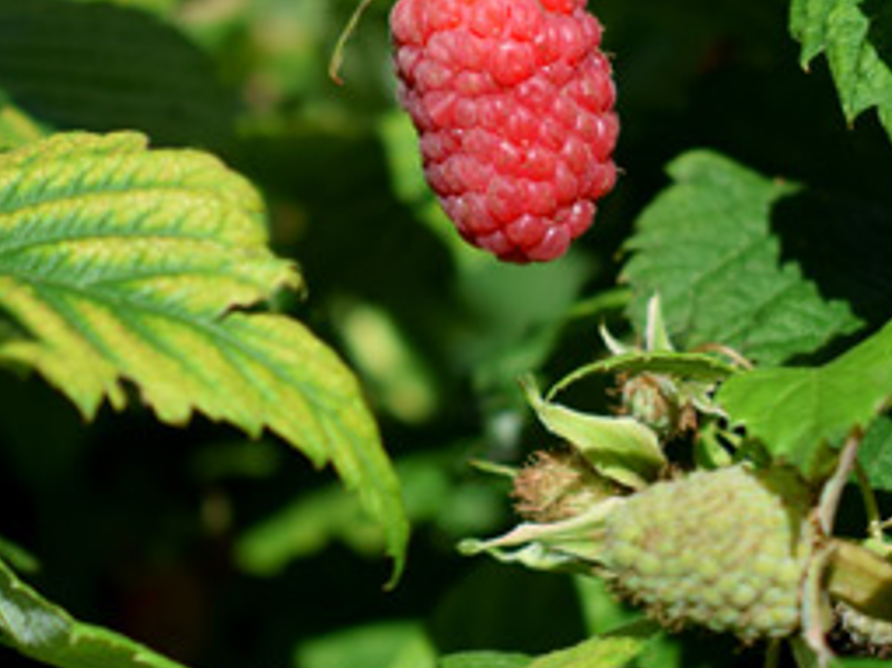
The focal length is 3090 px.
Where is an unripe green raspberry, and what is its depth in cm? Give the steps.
Pixel: (711, 554)
Edges: (606, 543), (799, 561)
Size in pixels = sqrt((799 - 606)^2 + (561 - 543)^2) = 194 px
Physical size: about 1.5 cm
Depth = focal length * physical size / size in pixels = 3090 * 1.5 / 194 = 23.9 cm
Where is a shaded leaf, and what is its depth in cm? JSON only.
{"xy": [71, 288], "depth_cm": 25.8}
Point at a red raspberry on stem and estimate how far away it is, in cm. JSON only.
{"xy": [498, 64], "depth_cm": 28.2}
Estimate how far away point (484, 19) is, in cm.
28.3
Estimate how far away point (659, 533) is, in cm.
24.4
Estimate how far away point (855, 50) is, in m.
0.279
